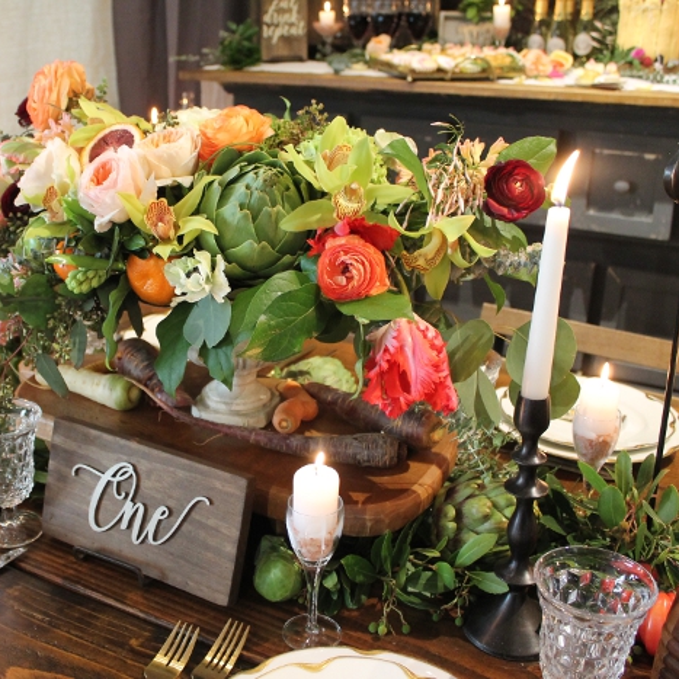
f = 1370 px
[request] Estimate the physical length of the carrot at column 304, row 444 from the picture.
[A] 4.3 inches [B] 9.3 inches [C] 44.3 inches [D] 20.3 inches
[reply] B
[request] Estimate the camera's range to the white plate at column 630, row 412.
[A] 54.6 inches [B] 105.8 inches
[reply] A
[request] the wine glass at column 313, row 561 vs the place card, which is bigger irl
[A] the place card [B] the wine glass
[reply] A
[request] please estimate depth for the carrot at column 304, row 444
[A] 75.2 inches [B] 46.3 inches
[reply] B
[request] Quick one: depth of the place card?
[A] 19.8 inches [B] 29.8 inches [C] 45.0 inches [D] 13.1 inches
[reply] C
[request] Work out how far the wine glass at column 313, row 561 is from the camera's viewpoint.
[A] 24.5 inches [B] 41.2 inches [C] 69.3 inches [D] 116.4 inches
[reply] B
